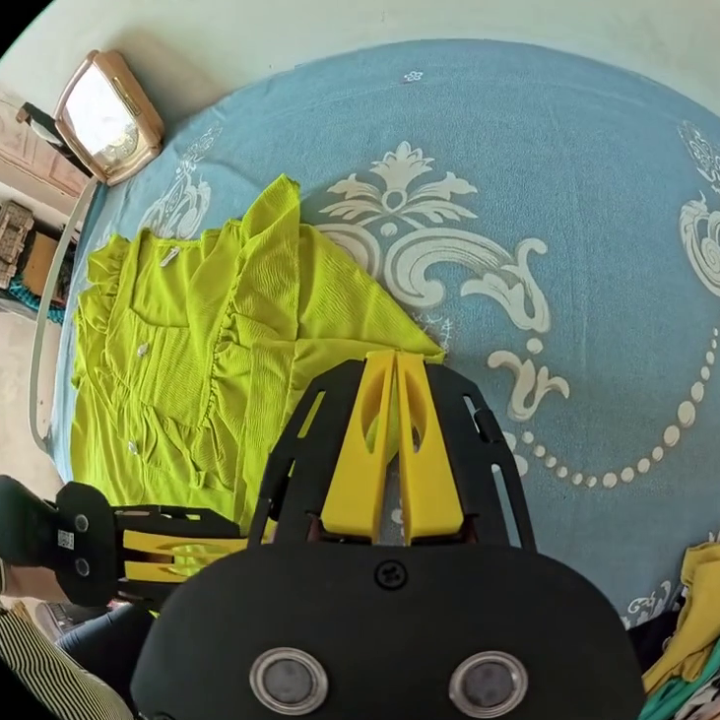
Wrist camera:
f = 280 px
the camera and the point at [369, 229] less than 0.31 m apart?
Answer: yep
the camera and the point at [184, 479] less than 0.18 m apart?
Answer: nope
the camera and the point at [533, 278] less than 0.1 m apart?
Answer: nope
